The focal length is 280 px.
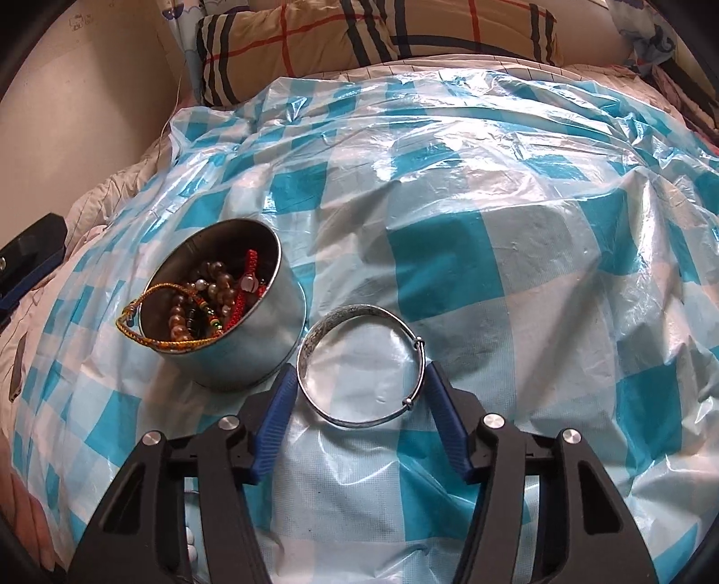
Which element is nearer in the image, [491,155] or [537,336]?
[537,336]

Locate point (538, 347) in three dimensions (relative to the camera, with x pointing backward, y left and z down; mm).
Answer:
(-92, -70, 18)

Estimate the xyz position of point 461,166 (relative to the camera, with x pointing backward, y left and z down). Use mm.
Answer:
(-167, -70, -94)

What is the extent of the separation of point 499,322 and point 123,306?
0.955ft

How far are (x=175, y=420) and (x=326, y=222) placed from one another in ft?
0.555

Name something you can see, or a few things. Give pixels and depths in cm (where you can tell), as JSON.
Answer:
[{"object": "gold cord", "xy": [134, 327]}, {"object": "sheet", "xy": [494, 224], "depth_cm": 12.3}, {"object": "tin", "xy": [252, 354], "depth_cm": 12.7}, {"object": "silver bangle", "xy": [341, 314]}]

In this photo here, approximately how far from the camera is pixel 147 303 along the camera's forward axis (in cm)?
13.1

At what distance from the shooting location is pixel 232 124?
51.4cm

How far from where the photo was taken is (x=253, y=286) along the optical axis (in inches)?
5.67

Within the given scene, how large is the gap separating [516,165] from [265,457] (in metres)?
0.224

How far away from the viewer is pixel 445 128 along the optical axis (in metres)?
0.221

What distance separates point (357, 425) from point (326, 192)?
0.576 feet

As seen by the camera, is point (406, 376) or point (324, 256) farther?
point (324, 256)

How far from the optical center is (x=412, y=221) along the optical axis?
154mm

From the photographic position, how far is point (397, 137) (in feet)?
0.753

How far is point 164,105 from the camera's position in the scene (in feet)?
2.275

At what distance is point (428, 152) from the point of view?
0.195 metres

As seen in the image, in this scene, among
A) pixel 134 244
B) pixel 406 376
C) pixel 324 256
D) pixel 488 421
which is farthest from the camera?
pixel 134 244
